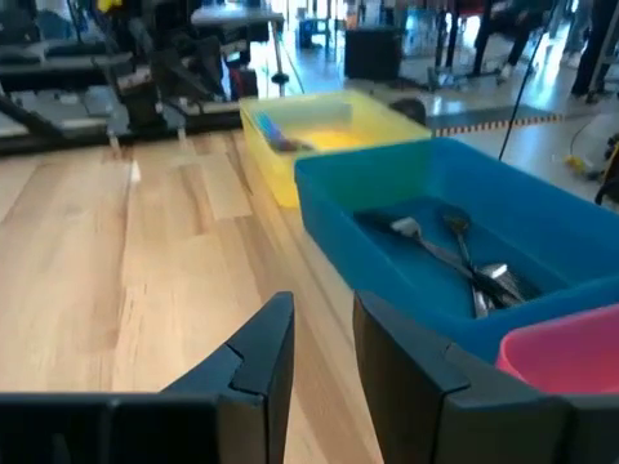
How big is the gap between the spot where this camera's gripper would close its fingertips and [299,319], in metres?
0.21

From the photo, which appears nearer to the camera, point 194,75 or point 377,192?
point 377,192

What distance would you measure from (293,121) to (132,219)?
343 mm

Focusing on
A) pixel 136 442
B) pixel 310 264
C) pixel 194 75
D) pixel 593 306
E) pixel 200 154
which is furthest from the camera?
pixel 200 154

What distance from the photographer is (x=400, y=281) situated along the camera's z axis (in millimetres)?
254

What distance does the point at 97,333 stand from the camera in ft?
0.98

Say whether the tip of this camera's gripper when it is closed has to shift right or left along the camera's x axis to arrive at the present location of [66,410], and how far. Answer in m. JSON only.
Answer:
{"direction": "left", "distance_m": 0.026}

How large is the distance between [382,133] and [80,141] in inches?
18.49

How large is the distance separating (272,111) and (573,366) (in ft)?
1.84

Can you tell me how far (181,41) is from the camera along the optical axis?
1.661 ft

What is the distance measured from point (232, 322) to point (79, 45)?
115.6cm

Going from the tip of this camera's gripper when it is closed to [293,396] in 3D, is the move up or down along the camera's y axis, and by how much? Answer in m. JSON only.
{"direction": "down", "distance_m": 0.082}

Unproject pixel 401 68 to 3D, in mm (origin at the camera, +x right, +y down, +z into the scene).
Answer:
(962, -1709, 4427)

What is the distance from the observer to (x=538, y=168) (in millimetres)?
2672

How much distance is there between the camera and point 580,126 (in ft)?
10.98

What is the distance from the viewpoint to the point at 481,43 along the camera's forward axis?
429.6cm

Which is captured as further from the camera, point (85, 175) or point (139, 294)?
point (85, 175)

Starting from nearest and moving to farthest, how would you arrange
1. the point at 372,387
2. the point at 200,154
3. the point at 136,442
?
the point at 136,442
the point at 372,387
the point at 200,154

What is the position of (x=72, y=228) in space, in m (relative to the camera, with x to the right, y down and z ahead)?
(-0.251, -0.003, 0.431)

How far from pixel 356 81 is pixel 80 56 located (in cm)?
348.9

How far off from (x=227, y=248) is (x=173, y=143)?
336 mm

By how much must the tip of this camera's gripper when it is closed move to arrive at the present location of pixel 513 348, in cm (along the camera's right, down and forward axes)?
(9.7, 4.0, 10.4)

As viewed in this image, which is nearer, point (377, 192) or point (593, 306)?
point (593, 306)

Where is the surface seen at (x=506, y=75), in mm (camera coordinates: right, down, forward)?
(2098, -1674, 4550)

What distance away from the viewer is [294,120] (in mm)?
696

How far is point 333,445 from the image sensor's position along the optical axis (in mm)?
229

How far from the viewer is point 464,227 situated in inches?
16.56
